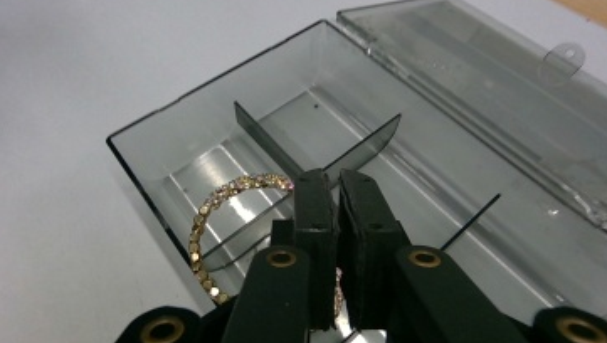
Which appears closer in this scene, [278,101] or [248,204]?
[248,204]

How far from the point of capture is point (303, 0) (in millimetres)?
273

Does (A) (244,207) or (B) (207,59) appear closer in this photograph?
(A) (244,207)

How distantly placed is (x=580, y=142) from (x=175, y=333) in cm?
20.0

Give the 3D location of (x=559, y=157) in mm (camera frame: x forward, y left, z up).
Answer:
(154, -108, 6)

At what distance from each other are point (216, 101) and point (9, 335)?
0.134 m

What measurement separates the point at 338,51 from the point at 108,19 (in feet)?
0.592

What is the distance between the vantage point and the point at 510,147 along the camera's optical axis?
0.149 m

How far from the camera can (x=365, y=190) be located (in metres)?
0.094

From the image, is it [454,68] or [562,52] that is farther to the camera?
[562,52]

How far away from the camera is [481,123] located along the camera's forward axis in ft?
0.509

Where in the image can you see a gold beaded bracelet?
(219,199)

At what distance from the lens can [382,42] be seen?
18.1cm

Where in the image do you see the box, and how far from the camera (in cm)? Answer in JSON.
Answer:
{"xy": [163, 143], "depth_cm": 17.2}

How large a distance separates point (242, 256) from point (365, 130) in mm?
97

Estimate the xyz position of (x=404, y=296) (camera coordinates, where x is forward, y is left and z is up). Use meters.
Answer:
(0.065, -0.018, -0.022)

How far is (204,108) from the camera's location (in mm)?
174

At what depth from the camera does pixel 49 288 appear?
162mm

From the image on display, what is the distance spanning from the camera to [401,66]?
17.1 centimetres
